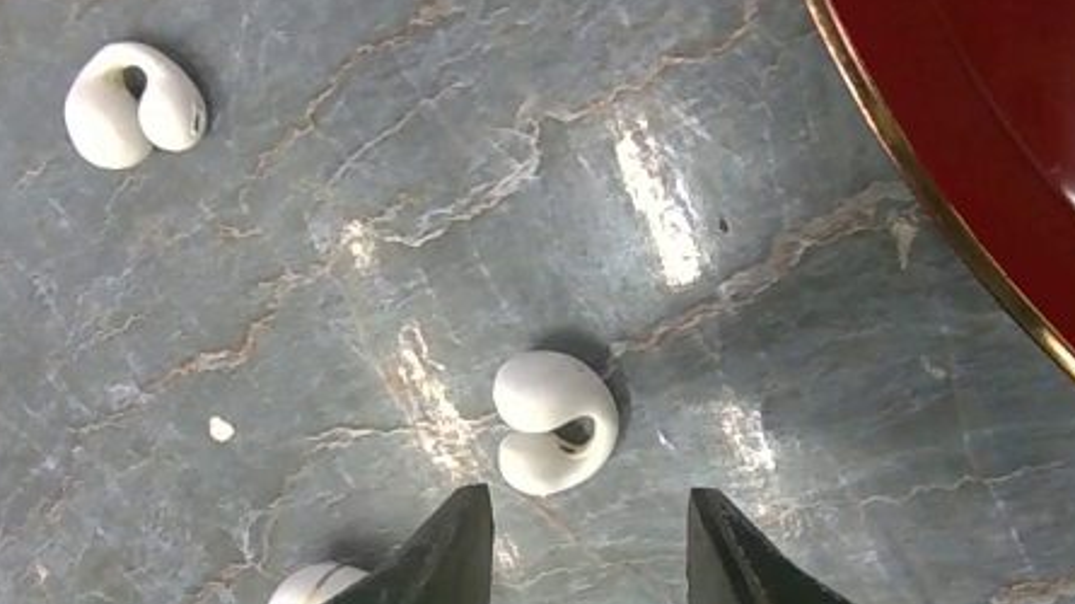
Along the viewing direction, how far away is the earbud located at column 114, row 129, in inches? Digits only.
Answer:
7.2
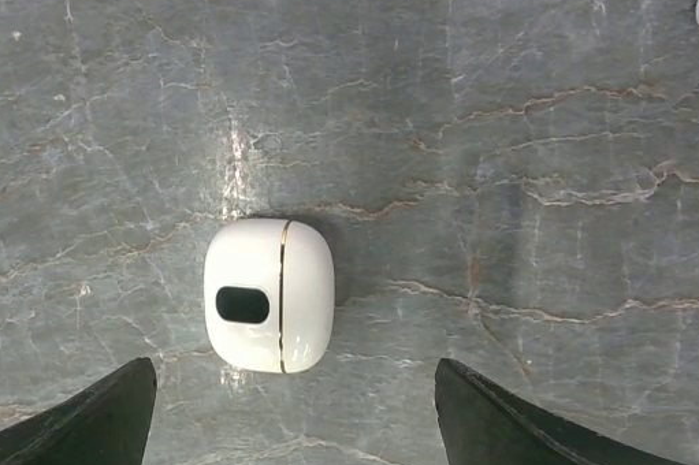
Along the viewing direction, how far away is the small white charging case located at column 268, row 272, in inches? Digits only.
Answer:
6.8
